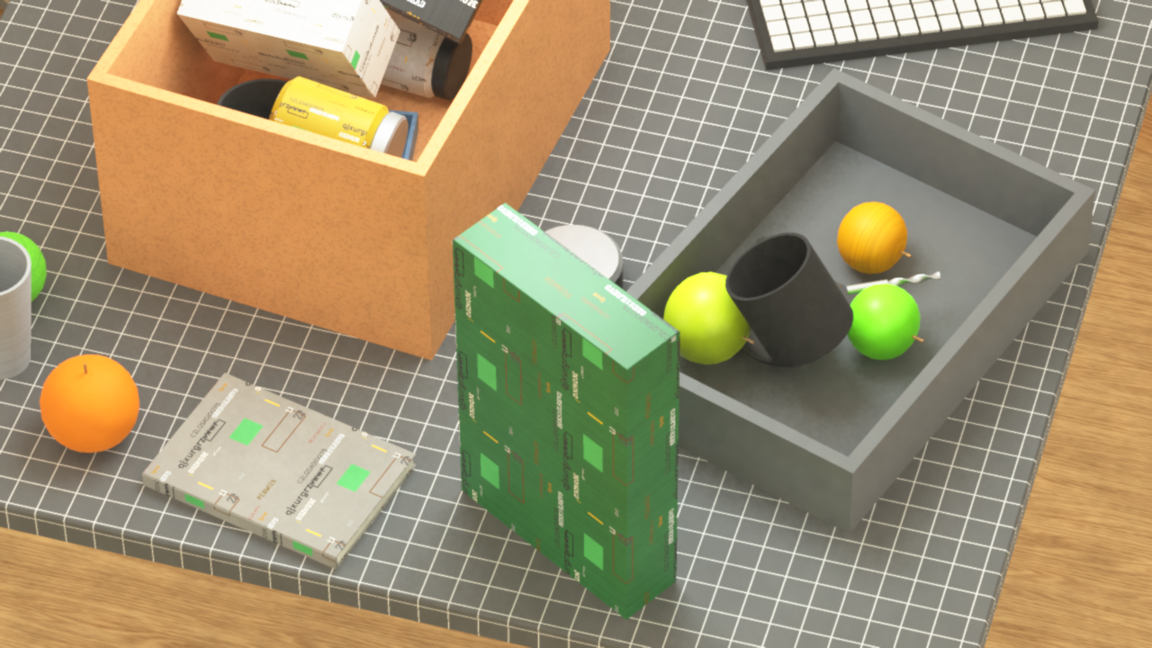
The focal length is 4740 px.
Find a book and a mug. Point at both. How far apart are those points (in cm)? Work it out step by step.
Book: pixel (280, 470), depth: about 385.8 cm
Mug: pixel (789, 299), depth: about 383.1 cm
Difference in the image plane: about 43.6 cm
Depth difference = 385.8 - 383.1 = 2.7 cm
Straight-line distance = sqrt(difference in the image plane^2 + depth difference^2) = sqrt(43.6^2 + 2.7^2) = 43.7 cm
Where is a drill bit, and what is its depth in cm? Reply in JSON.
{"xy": [893, 282], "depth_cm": 395.1}
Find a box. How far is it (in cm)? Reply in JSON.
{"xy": [567, 409], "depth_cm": 365.1}
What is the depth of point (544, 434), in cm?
370.0
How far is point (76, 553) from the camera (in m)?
4.914
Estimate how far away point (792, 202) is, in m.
4.074
